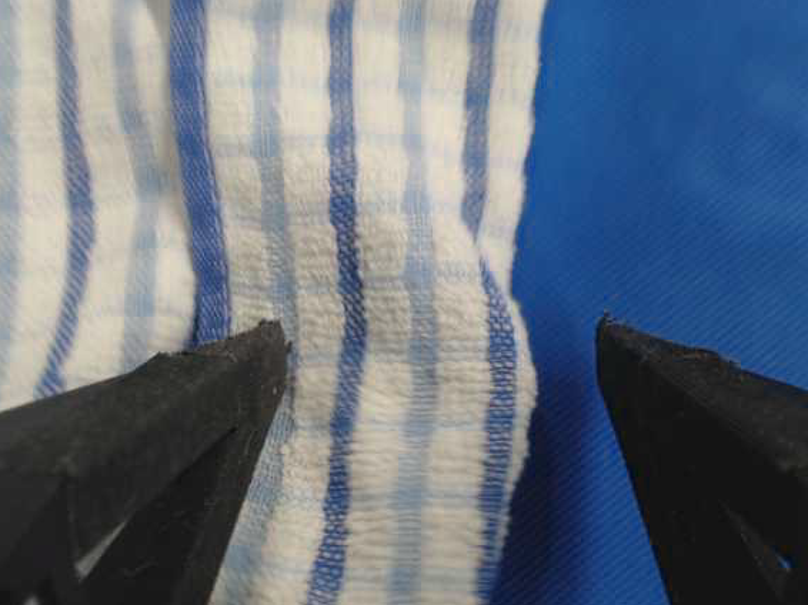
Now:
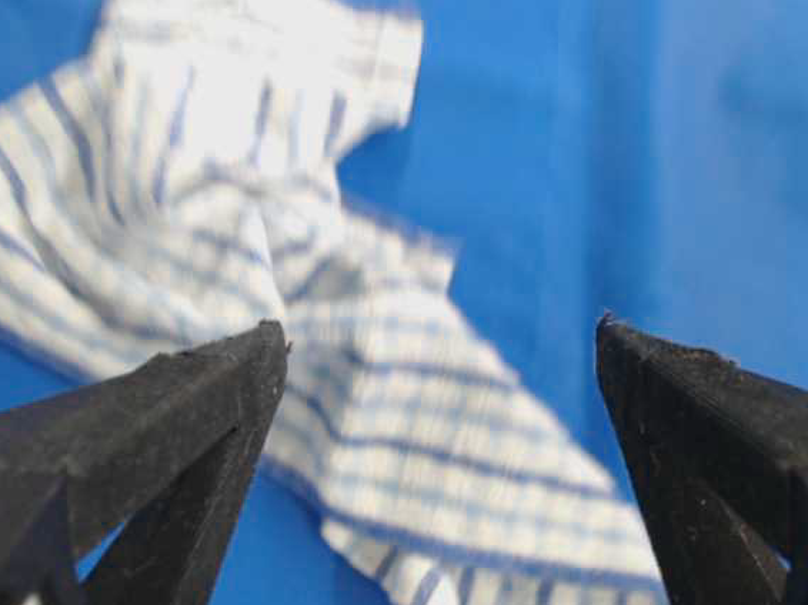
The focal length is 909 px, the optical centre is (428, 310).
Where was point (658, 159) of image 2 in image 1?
out of view
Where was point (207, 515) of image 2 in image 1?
on the gripper
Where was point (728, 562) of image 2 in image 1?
on the gripper
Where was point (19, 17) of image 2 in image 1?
out of view
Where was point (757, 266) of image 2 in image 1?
out of view
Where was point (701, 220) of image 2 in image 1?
out of view
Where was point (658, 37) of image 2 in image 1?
out of view
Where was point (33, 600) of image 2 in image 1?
on the gripper
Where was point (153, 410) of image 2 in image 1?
on the gripper
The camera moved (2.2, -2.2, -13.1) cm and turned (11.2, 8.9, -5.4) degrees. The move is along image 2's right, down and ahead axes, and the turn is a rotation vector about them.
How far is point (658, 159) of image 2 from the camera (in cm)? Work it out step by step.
Match in image 1: out of view, so can't triangulate
Depth by eye ≈ 36.0 cm
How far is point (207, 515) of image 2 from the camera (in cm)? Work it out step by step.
Match in image 1: it moves with the camera, so can't triangulate
Depth by eye ≈ 13.3 cm
